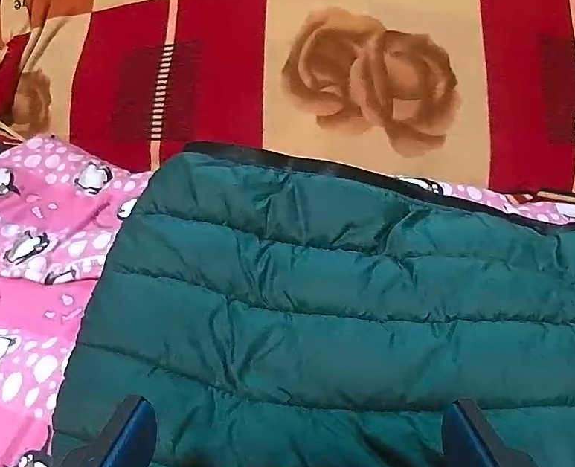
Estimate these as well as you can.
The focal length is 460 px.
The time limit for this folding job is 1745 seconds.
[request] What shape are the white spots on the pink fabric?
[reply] They are rounded, like ovals and circles.
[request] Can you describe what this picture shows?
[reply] A dark green quilted padded item with a black edge lies on pink spotted fabric, in front of a red and tan fabric with brown roses, and two dark gripper tips show at the bottom.
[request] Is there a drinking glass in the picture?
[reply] No, there isn't.
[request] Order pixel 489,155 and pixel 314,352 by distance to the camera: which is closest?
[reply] pixel 314,352
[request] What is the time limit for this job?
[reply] 1745 seconds
